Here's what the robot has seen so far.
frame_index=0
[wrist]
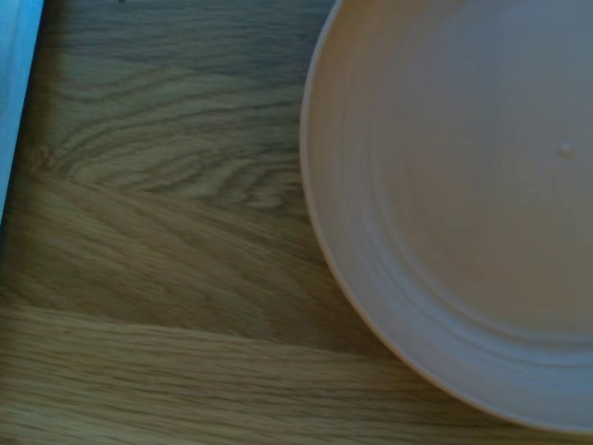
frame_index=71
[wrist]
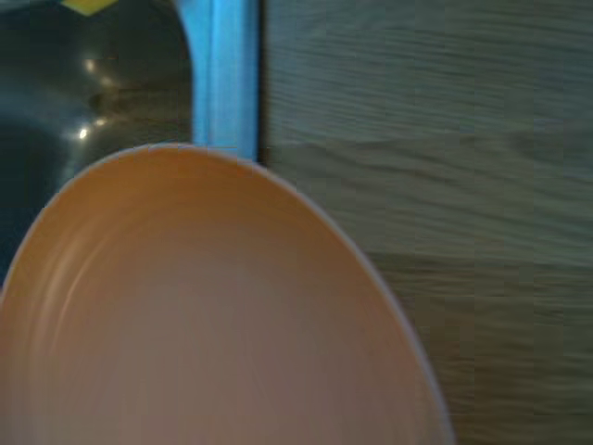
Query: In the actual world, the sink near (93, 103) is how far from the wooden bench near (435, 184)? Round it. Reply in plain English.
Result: Looks like 9 in.
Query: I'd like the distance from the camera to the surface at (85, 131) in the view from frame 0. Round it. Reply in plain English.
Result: Close to 8 in.
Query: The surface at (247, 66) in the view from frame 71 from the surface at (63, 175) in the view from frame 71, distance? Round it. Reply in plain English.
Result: roughly 6 in
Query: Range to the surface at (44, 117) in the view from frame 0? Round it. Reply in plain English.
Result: Depth: 8 in.
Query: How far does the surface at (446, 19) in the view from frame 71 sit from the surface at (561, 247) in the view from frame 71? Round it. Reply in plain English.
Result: Straight line: 4 in.
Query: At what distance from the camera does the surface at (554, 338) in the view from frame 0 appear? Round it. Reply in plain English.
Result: Roughly 7 in.
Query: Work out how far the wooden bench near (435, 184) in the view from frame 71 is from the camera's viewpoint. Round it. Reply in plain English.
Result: About 9 in.
